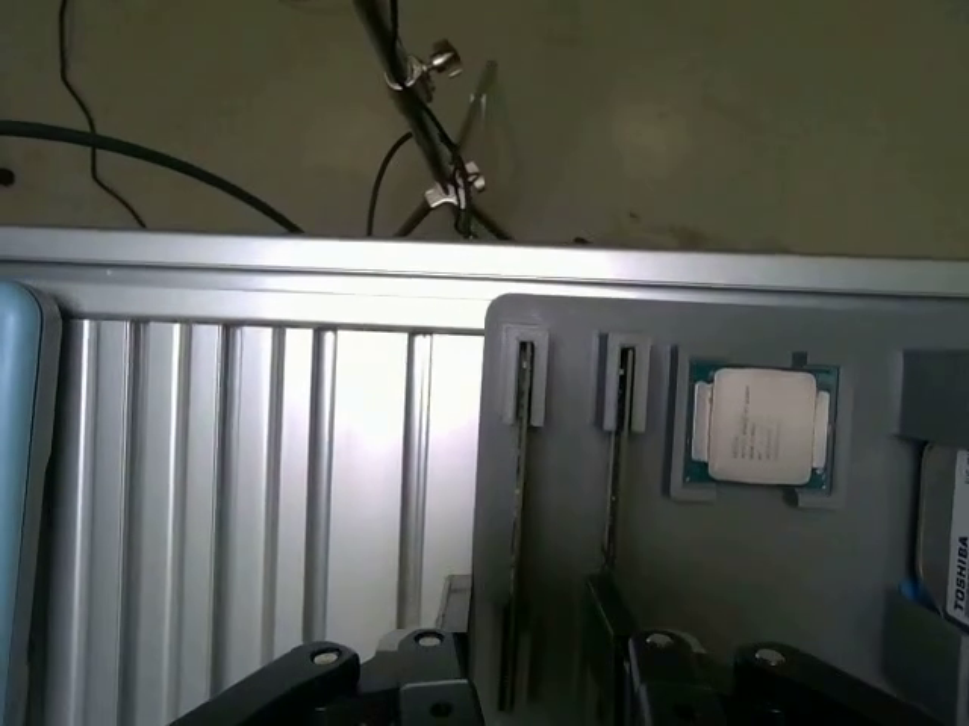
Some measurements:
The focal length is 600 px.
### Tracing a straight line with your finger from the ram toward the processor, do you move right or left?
right

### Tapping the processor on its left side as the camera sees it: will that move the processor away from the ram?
yes

